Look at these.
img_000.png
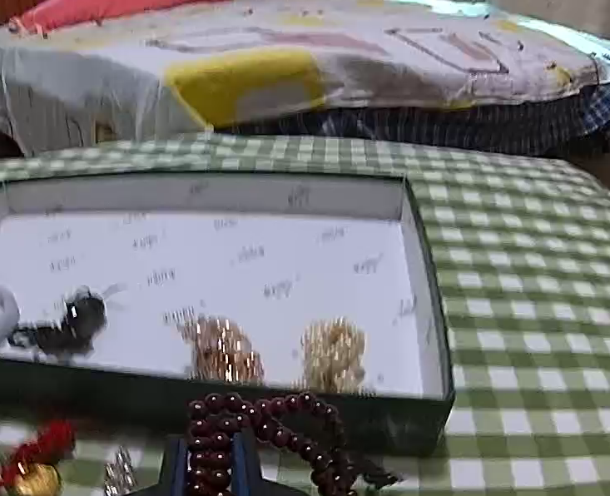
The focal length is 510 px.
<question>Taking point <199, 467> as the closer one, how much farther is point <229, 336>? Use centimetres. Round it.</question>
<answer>13</answer>
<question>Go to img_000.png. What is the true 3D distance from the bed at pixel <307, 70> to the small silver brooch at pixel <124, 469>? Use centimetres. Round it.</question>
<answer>59</answer>
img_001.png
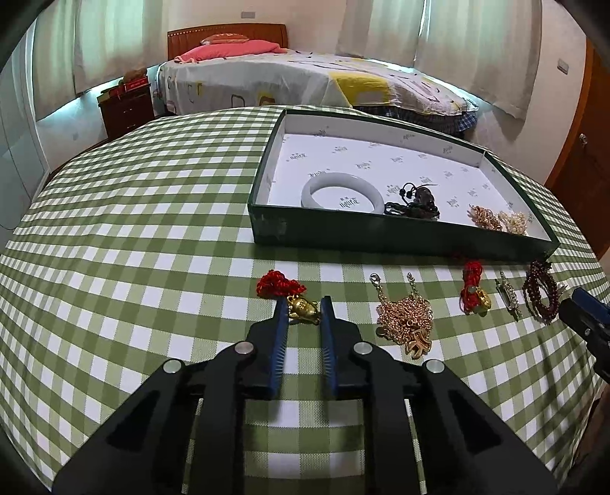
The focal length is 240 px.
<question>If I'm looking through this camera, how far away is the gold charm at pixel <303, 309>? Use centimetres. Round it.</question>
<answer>13</answer>
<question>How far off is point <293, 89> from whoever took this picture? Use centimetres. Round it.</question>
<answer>49</answer>
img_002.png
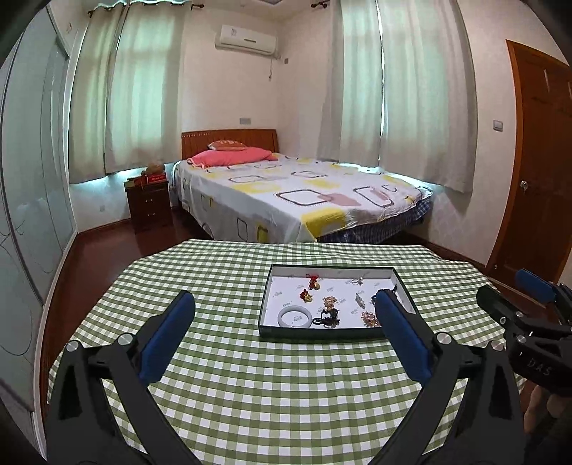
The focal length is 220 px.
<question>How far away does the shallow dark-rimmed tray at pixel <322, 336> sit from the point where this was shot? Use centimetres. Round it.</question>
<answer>37</answer>
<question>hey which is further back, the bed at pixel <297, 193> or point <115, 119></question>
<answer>point <115, 119></answer>
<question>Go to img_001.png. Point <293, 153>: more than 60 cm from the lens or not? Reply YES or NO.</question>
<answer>NO</answer>
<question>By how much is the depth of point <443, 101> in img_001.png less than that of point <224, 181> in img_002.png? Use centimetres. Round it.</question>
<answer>49</answer>
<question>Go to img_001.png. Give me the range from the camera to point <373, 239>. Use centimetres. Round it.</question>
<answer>15</answer>
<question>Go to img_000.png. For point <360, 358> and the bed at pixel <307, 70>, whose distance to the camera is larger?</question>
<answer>bed at pixel <307, 70></answer>
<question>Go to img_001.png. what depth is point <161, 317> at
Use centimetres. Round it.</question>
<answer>12</answer>
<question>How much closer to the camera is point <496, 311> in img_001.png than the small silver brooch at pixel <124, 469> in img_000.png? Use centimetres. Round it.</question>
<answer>5</answer>
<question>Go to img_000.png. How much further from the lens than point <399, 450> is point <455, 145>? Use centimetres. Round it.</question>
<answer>73</answer>
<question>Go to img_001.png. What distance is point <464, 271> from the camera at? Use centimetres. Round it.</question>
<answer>15</answer>
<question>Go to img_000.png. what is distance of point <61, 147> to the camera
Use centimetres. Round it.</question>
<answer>102</answer>
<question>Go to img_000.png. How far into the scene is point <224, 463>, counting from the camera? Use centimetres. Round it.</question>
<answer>11</answer>
